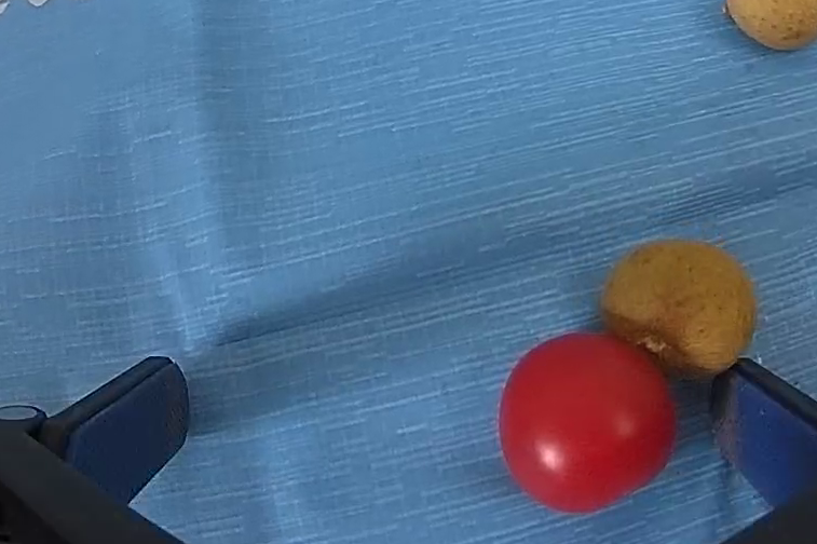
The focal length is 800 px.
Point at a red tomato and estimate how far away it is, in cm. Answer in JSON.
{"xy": [587, 412], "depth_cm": 12.3}
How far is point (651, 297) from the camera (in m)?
0.137
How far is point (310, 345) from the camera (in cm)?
15.1
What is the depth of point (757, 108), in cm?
17.3
